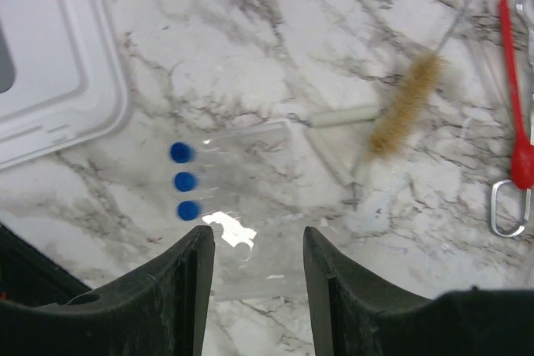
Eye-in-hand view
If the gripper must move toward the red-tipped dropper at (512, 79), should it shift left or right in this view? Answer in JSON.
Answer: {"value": "right"}
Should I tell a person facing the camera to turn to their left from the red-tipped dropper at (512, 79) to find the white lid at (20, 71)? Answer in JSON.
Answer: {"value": "no"}
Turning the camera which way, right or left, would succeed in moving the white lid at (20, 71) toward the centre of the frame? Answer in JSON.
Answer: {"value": "left"}
